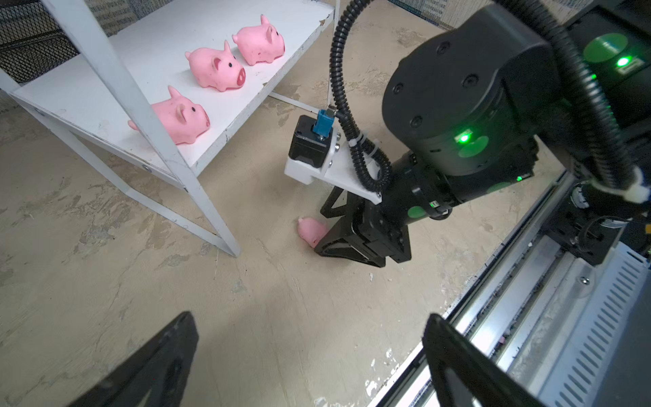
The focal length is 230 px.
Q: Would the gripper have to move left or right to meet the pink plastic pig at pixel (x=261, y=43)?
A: left
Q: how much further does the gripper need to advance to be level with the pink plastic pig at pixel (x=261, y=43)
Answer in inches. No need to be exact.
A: 8
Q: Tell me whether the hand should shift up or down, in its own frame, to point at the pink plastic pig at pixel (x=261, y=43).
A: up
